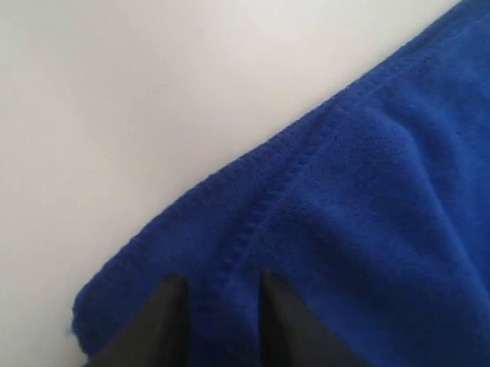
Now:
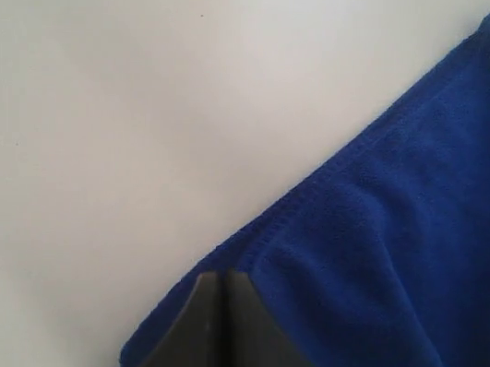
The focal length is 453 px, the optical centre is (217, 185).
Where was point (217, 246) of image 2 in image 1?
[210, 176]
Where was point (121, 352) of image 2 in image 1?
[75, 300]
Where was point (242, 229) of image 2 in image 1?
[243, 156]
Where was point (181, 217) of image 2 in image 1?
[165, 137]
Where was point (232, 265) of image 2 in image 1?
[228, 199]
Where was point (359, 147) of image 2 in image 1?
[390, 71]
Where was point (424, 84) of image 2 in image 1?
[465, 6]
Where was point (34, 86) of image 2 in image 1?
out of view
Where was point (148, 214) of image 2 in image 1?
[122, 130]
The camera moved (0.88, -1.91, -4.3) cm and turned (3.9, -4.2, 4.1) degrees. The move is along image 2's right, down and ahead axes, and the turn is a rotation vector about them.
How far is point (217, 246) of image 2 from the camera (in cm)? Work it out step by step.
Same point in image 1: (210, 176)
Lens distortion: small
Without the rotation = (210, 176) rotated by (-3.9, 4.2, -4.1) degrees = (244, 206)
Disparity in y = 206 - 246 = -40 px
Pixels from centre = 206 - 185 = 21 px
Depth = (focal length × move down - pixels from centre × move ahead) / disparity = (453 × (-1.91) - 21 × (-4.3)) / (-40) = (-865.23 - (-90.3)) / (-40) = -774.93 / (-40) = 19.4 cm
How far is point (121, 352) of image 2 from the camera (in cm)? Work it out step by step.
Same point in image 1: (75, 300)
Lens distortion: small
Without the rotation = (75, 300) rotated by (-3.9, 4.2, -4.1) degrees = (118, 340)
Disparity in y = 340 - 352 = -12 px
Pixels from centre = 340 - 185 = 155 px
Depth = (focal length × move down - pixels from centre × move ahead) / disparity = (453 × (-1.91) - 155 × (-4.3)) / (-12) = (-865.23 - (-666.5)) / (-12) = -198.73 / (-12) = 16.6 cm
